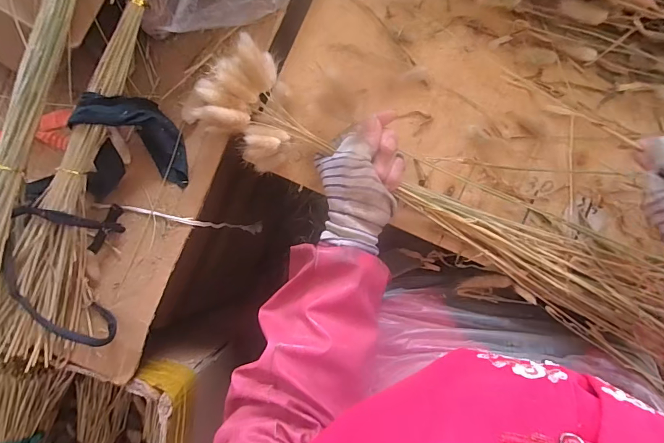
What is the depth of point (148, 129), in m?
0.351
